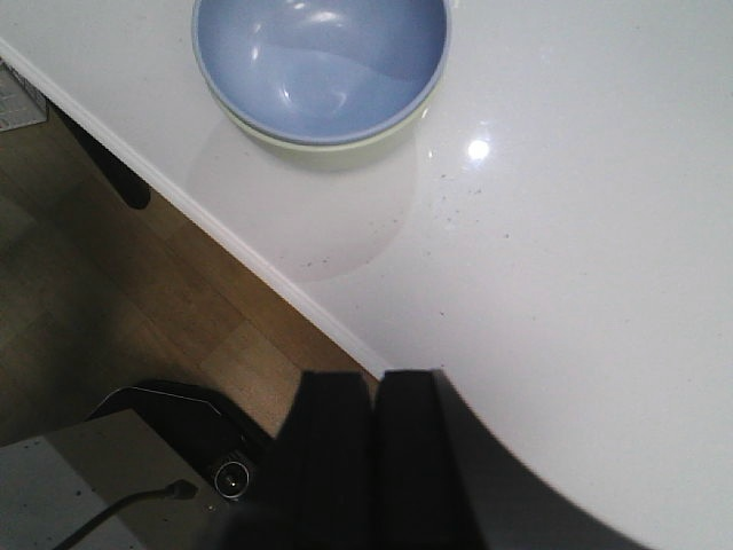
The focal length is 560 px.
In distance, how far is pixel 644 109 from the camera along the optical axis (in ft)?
1.220

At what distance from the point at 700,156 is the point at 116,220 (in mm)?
1259

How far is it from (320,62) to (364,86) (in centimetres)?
3.4

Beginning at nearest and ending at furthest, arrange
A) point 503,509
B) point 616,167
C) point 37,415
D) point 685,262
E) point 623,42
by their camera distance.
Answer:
point 503,509 → point 685,262 → point 616,167 → point 623,42 → point 37,415

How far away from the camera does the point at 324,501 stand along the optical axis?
0.076 metres

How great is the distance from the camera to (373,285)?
32.7 centimetres

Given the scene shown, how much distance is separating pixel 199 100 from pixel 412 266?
183mm

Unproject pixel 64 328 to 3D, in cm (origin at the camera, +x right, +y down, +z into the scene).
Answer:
(-64.8, 14.4, 123.7)

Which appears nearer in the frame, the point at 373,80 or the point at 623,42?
the point at 373,80

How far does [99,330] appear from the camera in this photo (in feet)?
4.046

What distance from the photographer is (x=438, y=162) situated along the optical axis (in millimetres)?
358

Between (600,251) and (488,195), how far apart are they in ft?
0.239

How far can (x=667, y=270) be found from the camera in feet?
1.078

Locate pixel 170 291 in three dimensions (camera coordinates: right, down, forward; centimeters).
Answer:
(-43.0, 6.6, 126.4)

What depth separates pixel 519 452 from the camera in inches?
11.49

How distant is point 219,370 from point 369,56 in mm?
964

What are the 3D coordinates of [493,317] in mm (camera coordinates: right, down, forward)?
(74, 32, 319)

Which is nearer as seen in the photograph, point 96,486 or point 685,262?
point 685,262

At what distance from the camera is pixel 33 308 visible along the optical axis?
1.255m

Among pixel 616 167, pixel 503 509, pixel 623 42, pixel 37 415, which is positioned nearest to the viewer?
pixel 503 509

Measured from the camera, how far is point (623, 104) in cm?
37.3

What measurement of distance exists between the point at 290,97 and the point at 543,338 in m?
0.211
